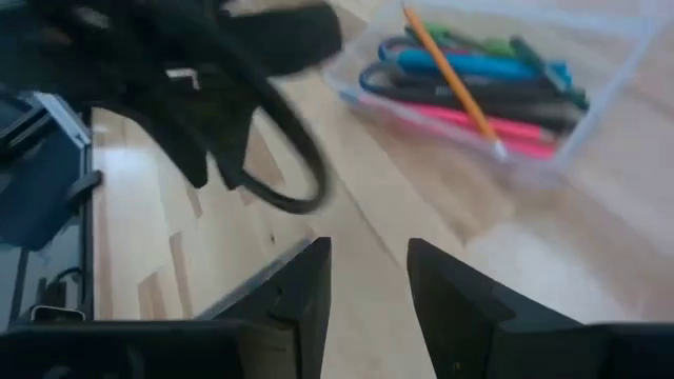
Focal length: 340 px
Must the black pen at pixel x=495, y=97 go left or right to be in the horizontal centre of the picture?
=> Left.
Work out the camera-relative left/right, up/down and forward/back move that takes the pink marker at pixel x=495, y=124 to the spot where the blue marker at pixel x=475, y=64 is. Measure in metres.
=> Left: 0.004 m / up: 0.053 m / forward: 0.025 m.
Is the gripper on the left-hand side of the orange pencil at pixel x=453, y=73?
=> Yes.
Is it true that advancing the gripper 0.098 m would make its fingertips overshoot the orange pencil at pixel x=453, y=73?
=> No.
